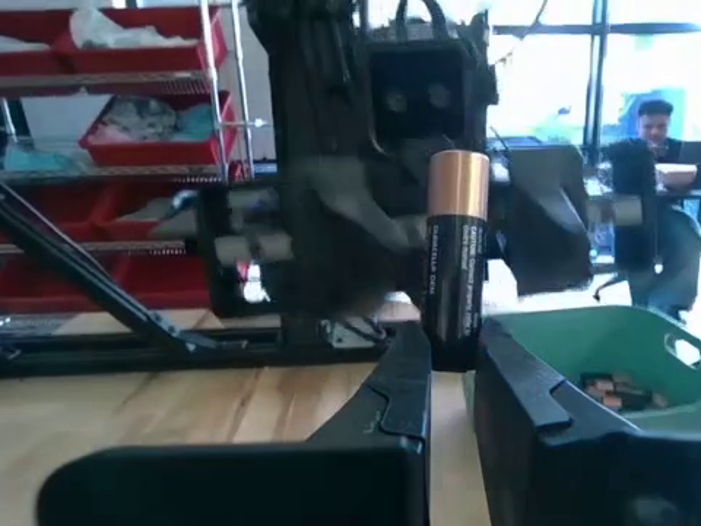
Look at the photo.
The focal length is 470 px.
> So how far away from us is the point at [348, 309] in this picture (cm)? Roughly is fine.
About 18 cm
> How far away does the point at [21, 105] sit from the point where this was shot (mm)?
About 2525 mm
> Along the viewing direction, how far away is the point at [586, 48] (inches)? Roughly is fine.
About 120 in
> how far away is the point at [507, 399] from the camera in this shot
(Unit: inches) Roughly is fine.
About 3 in
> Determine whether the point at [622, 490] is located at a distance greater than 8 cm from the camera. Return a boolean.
False
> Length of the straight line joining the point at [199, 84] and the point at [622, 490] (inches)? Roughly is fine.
About 87 in
